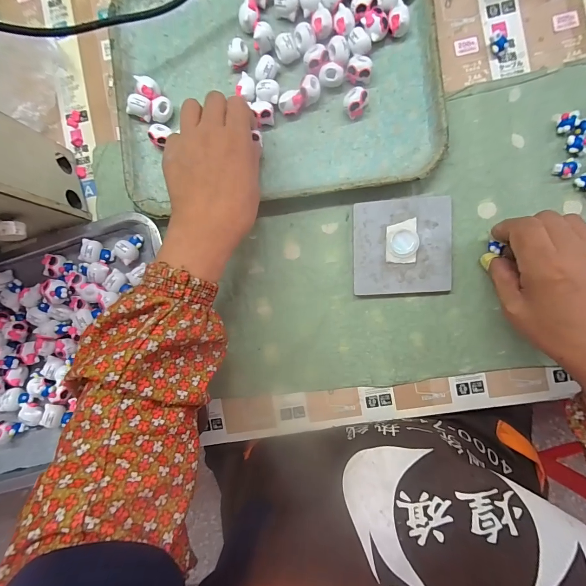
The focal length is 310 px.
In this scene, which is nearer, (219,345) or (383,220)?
(219,345)

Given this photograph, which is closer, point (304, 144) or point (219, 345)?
point (219, 345)

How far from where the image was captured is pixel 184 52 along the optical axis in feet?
1.143

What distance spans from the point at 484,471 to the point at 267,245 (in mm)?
284

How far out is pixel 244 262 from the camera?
0.349 m

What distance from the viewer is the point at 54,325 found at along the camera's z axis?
35.1cm

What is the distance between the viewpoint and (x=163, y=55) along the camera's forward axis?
13.76 inches

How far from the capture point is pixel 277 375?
348 millimetres

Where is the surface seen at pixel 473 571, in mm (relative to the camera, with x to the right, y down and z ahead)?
(110, 171, 190)

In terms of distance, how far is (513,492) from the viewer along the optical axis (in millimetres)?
223

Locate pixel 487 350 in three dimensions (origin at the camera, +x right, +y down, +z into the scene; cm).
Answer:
(20.5, 6.1, 32.7)

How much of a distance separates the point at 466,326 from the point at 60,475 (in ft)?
1.213

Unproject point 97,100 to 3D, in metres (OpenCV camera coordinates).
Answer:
(-0.228, -0.225, 0.363)

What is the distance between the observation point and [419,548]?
0.681ft

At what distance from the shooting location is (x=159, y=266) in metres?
0.245

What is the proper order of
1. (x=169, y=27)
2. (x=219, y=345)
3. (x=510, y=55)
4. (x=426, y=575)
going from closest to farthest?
1. (x=426, y=575)
2. (x=219, y=345)
3. (x=510, y=55)
4. (x=169, y=27)

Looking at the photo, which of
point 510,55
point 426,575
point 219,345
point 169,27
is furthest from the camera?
point 169,27

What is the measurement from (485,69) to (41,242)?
1.734ft

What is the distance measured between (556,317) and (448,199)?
0.476ft

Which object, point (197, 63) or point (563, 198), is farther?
point (197, 63)

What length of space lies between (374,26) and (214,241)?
0.892 ft

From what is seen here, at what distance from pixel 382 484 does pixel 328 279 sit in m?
0.195

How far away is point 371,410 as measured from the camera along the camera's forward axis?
1.114ft
